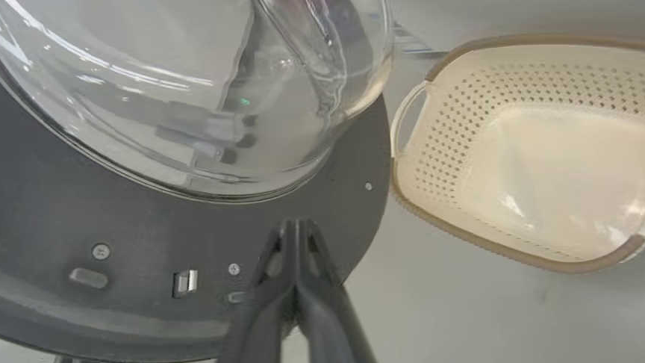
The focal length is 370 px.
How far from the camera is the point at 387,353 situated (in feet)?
2.026

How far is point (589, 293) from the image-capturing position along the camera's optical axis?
0.430 metres

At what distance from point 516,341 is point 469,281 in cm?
10.4

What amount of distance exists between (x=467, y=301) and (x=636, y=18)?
38.1 centimetres

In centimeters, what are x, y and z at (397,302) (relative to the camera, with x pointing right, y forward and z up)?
(13.1, 64.0, -21.4)

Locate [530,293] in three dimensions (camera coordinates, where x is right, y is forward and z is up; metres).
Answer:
(0.265, 0.478, -0.144)

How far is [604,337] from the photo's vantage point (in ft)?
1.320

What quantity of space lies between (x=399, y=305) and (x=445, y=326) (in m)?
0.097

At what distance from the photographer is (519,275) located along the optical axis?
0.499 metres

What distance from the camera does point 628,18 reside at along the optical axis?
41.3 cm

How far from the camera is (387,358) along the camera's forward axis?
0.613 metres

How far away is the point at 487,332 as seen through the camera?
0.503 meters

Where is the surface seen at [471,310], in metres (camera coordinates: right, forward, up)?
(0.214, 0.532, -0.186)

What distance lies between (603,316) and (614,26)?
1.036 ft

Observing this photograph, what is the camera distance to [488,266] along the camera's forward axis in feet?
1.763

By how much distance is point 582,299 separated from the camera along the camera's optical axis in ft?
1.416
